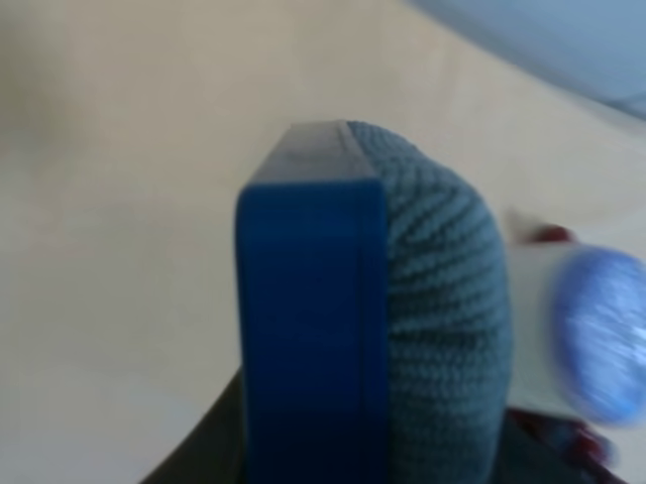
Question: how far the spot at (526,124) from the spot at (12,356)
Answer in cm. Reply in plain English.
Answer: Roughly 31.1 centimetres.

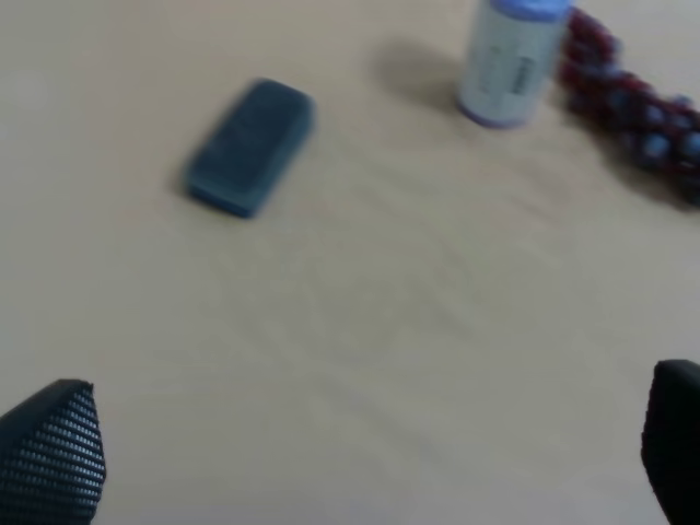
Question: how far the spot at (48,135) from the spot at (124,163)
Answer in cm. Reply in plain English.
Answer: Roughly 6.1 centimetres.

